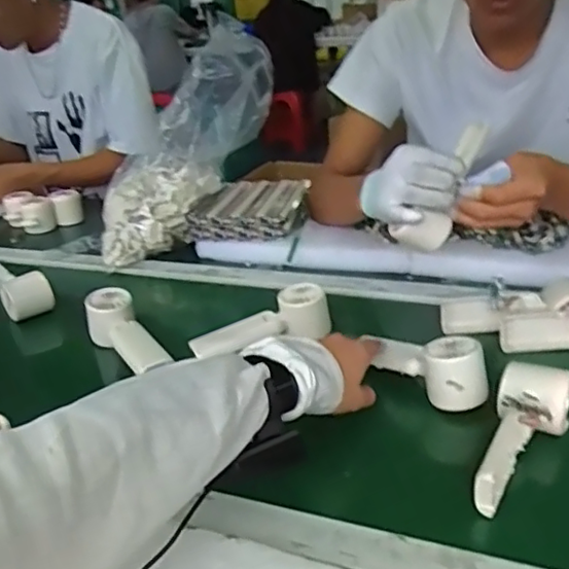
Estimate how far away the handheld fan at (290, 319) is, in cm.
76.2
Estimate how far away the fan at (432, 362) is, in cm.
62.8
